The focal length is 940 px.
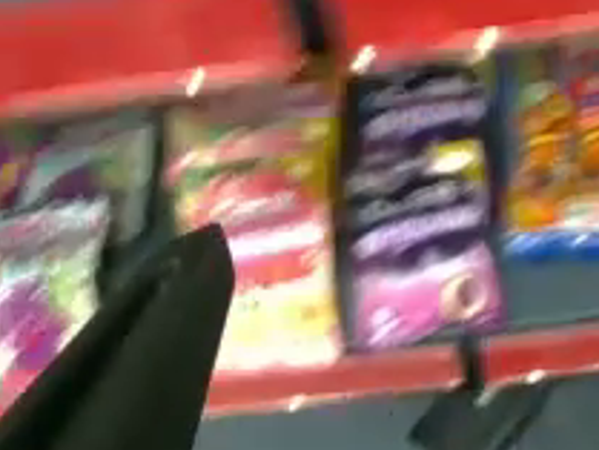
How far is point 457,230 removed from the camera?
2.325ft

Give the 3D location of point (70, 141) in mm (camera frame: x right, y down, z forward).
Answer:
(-190, -68, 894)

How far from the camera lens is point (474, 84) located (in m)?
0.75

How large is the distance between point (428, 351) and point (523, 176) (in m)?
0.15

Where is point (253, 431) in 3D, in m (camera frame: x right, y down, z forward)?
(-0.049, 0.238, 1.093)

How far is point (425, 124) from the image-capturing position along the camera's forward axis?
2.472ft

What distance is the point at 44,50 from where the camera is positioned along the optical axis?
38.9 centimetres

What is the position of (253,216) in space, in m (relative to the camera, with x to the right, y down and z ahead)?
(-0.031, -0.004, 0.756)

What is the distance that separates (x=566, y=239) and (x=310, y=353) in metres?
0.21

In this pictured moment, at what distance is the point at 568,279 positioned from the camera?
26.52 inches

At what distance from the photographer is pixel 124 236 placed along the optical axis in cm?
82.1

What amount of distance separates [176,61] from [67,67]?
1.67 inches

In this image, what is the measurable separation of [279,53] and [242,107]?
44.4 cm

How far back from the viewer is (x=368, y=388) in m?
0.73

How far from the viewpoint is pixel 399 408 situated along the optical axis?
105.2 centimetres

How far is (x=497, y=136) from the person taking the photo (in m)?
0.73

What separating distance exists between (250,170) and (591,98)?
0.27 meters

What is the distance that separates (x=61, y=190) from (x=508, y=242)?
0.39 metres
